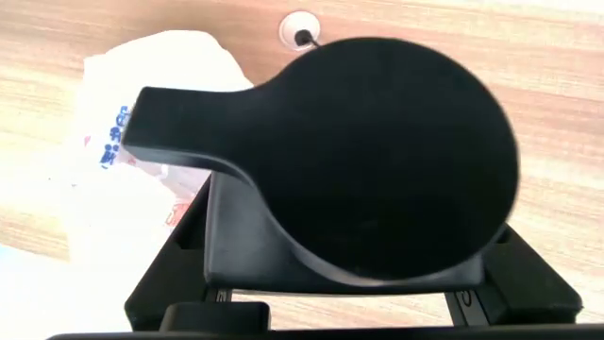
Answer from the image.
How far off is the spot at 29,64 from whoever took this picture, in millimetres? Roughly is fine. 478mm
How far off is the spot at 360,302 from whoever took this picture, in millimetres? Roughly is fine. 364mm
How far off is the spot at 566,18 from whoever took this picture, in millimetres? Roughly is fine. 376mm
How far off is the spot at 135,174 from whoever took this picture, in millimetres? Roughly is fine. 342mm
